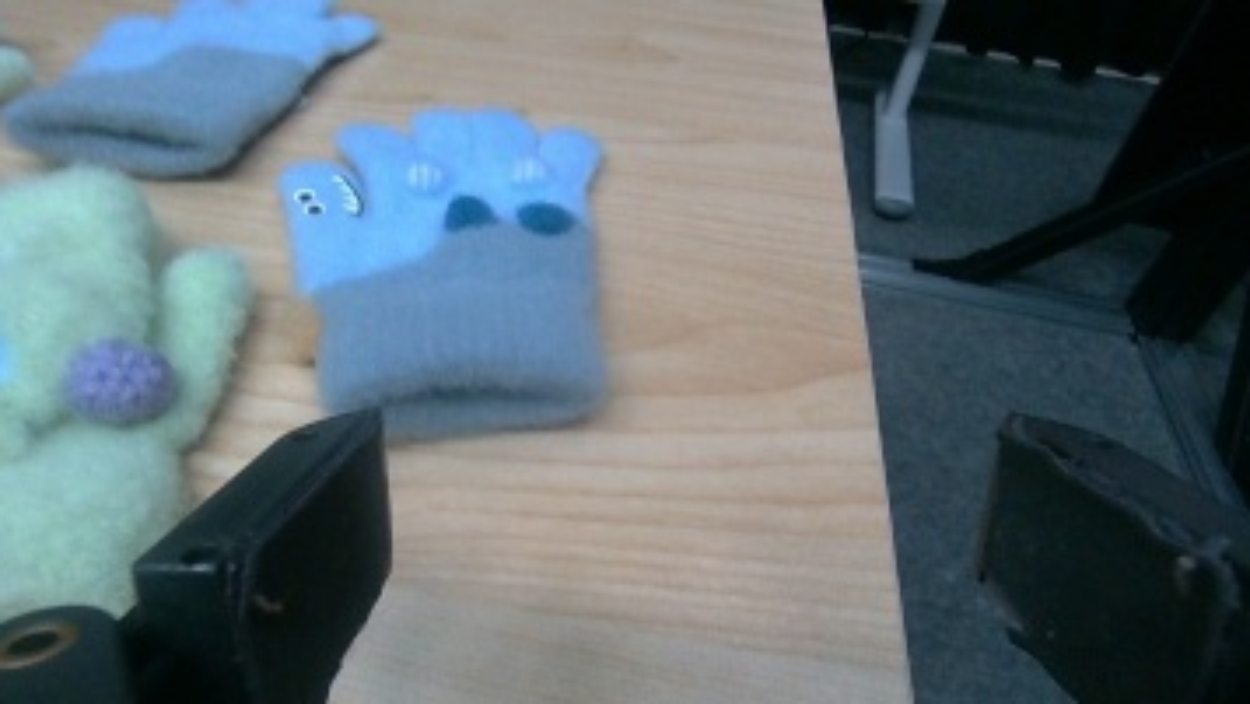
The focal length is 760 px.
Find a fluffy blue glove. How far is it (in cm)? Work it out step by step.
Pixel: (442, 236)
Opposite edges: (297, 275), (594, 270)
Size in pixels = √((594 − 297)² + (275 − 270)²) = 297 px
Actual size ≈ 6.9 cm
Depth = focal length × actual size ÷ size in pixels = 760 × 6.9 ÷ 297 = 17.7 cm
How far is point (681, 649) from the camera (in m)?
0.13
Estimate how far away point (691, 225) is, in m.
0.22
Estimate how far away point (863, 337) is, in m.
0.19
